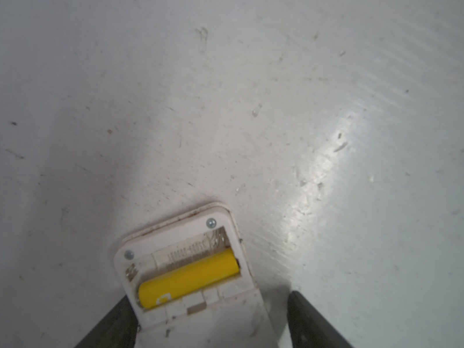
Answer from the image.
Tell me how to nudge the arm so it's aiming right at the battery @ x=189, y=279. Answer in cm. left by 0.8 and up by 1.9
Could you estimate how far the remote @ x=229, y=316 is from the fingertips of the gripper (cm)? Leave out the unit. 1.5
